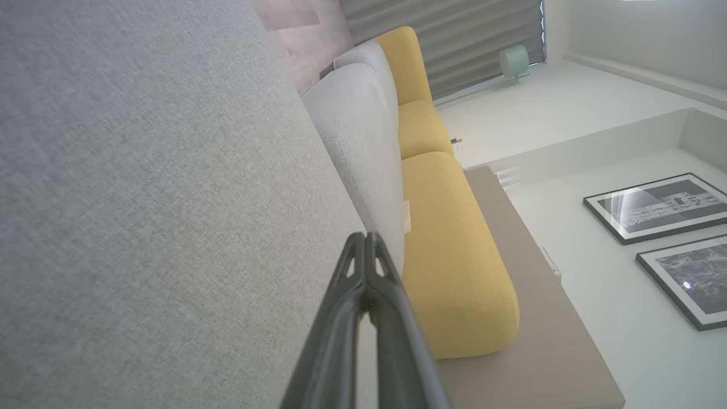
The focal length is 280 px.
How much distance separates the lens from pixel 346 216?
1.344ft

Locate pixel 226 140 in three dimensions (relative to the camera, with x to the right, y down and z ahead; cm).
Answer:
(-10.1, -5.7, 20.4)

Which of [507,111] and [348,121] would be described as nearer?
[348,121]

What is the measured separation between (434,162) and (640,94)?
1.792 meters

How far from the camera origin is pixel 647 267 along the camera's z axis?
123.8 cm

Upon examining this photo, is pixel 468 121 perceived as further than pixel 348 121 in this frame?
Yes

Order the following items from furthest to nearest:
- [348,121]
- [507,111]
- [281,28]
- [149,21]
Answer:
[507,111], [281,28], [348,121], [149,21]

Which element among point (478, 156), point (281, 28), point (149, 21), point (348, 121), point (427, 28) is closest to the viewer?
point (149, 21)

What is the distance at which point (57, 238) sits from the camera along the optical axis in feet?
0.341

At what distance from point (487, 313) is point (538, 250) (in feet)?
1.909

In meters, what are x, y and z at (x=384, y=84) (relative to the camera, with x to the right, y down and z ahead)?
(0.136, -0.837, 1.755)

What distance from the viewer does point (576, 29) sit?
2930mm

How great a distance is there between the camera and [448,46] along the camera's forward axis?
326.3 cm

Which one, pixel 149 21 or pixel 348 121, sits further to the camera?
pixel 348 121

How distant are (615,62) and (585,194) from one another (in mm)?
1730

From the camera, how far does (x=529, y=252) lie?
1242mm

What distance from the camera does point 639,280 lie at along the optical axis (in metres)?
1.222

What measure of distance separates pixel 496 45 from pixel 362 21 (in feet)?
5.280

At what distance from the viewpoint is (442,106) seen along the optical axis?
329.5 cm

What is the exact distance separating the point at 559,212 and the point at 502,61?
2046 millimetres

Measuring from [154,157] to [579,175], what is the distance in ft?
7.996

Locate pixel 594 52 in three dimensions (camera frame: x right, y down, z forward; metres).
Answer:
(2.394, -1.697, 2.738)

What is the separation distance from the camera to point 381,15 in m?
3.121
